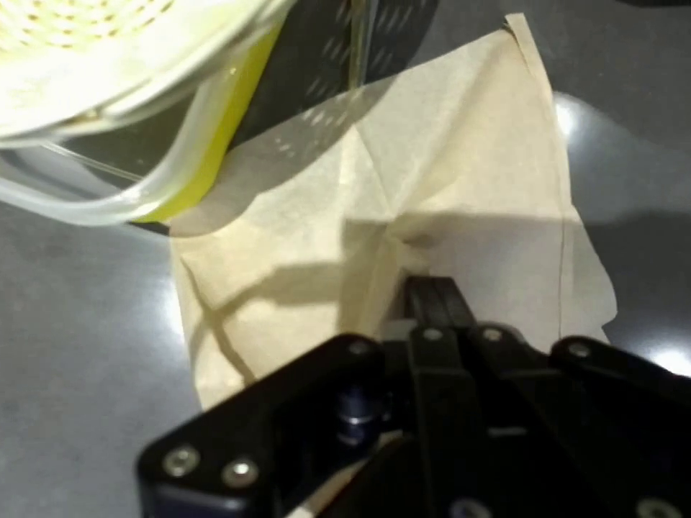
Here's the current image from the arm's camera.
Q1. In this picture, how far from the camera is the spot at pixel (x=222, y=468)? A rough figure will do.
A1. 85 mm.

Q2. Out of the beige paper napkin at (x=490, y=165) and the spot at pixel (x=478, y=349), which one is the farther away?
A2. The beige paper napkin at (x=490, y=165).

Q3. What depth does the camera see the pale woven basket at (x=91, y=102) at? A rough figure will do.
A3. 106 mm.

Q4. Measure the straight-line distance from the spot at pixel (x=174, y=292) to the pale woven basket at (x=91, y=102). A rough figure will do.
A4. 114 mm.

